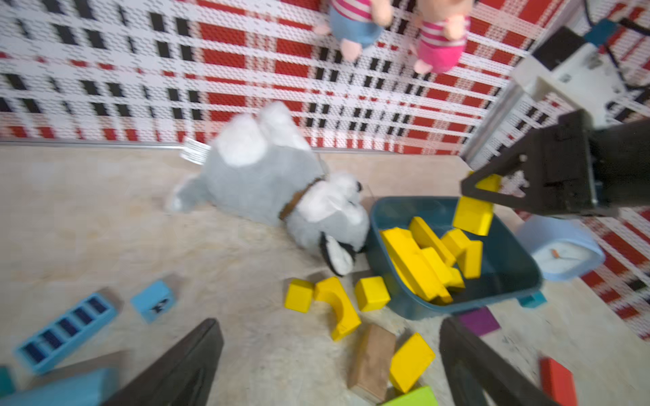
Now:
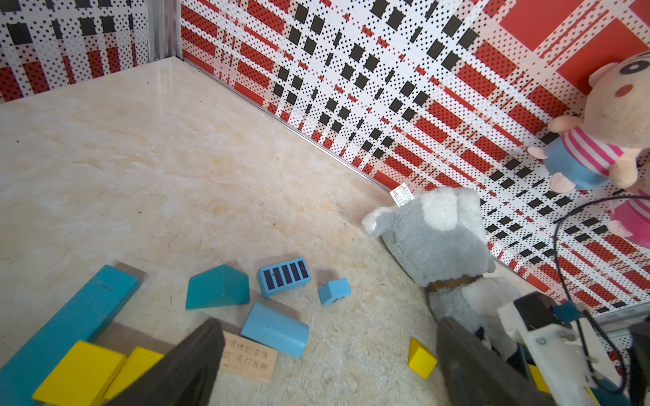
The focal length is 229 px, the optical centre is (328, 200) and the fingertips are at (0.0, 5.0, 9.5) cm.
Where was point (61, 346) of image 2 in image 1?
out of view
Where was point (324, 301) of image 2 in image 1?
[150, 318]
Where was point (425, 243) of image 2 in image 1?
[241, 187]
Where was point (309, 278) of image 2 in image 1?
[116, 307]
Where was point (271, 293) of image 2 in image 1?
[48, 364]
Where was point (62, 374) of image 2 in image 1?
out of view
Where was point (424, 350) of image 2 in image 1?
[296, 284]
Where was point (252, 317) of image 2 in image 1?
out of view
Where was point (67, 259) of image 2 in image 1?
out of view
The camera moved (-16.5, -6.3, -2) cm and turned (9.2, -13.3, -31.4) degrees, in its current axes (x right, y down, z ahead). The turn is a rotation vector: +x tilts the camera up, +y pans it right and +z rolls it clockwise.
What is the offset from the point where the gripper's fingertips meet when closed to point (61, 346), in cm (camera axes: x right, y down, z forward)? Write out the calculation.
Match in image 1: out of view, so can't triangulate
Depth ≈ 16.0 cm
Right of the camera ≈ -18.8 cm
Down from the camera ≈ 9.6 cm
From the fingertips = (right, down, depth) - fingertips = (-18.8, 9.6, 16.0) - (0.0, 5.0, 9.5) = (-18.8, 4.6, 6.5) cm
Between the fingers? no
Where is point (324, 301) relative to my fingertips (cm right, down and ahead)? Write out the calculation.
Match in image 1: (150, 318)
Lens distortion: small
Corrected for the turn = (150, 318) rotated by (-9.2, 13.3, 31.4) degrees = (176, 253)
Parallax in x = 176 - 324 = -148 px
Pixels from centre = 176 - 328 = -152 px
Depth = (focal length × move right - pixels from centre × move ahead) / parallax = (229 × (-16.5) - (-152) × (-2)) / (-148) = (-3778.5 - 304) / (-148) = -4082.5 / (-148) = 27.6 cm
Right of the camera ≈ -0.5 cm
Down from the camera ≈ 11.5 cm
From the fingertips = (right, down, depth) - fingertips = (-0.5, 11.5, 27.6) - (0.0, 5.0, 9.5) = (-0.5, 6.5, 18.1) cm
Between the fingers? no
